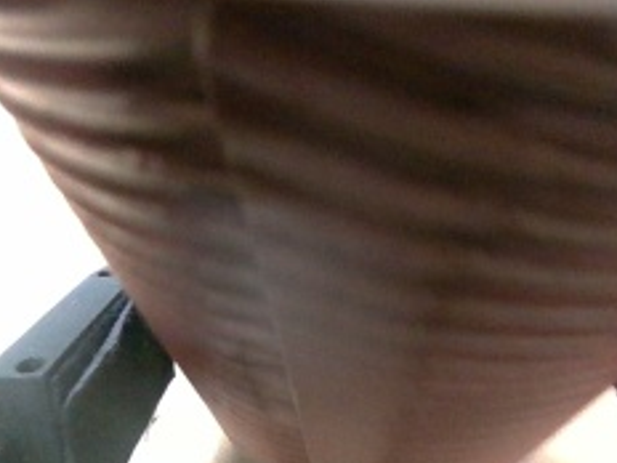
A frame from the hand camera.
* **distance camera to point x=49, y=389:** 6.5 centimetres
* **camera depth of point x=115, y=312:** 7.9 centimetres
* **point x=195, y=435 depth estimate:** 10.3 centimetres
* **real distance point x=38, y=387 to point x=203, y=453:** 4.3 centimetres
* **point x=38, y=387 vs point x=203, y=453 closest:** Point x=38, y=387
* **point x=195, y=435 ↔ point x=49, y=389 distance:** 4.4 centimetres
